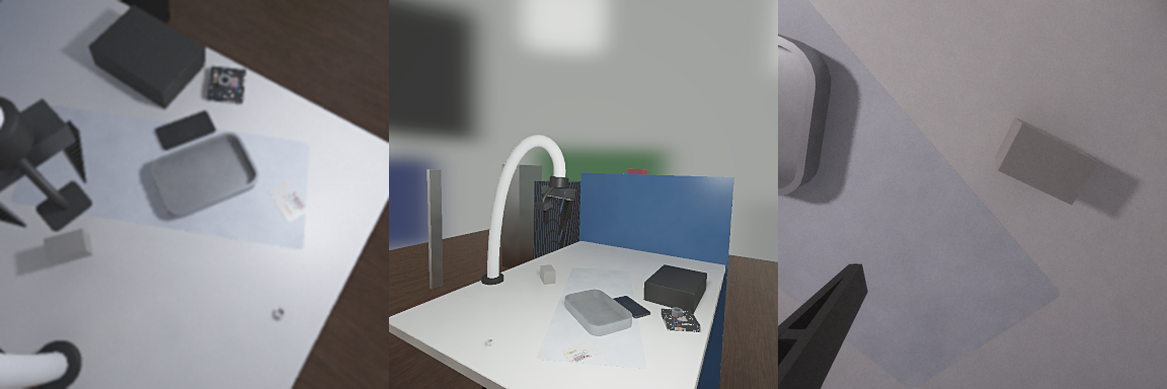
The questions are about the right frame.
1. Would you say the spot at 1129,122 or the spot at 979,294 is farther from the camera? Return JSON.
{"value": "spot at 979,294"}
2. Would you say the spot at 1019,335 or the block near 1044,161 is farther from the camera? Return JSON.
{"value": "spot at 1019,335"}
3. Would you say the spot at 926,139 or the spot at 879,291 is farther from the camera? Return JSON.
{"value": "spot at 879,291"}
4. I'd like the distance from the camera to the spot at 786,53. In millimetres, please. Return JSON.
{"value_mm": 291}
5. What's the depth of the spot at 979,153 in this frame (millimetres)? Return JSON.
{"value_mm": 325}
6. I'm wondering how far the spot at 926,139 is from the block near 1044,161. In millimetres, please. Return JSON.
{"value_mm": 127}
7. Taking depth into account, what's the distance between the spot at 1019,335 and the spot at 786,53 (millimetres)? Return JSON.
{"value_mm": 423}
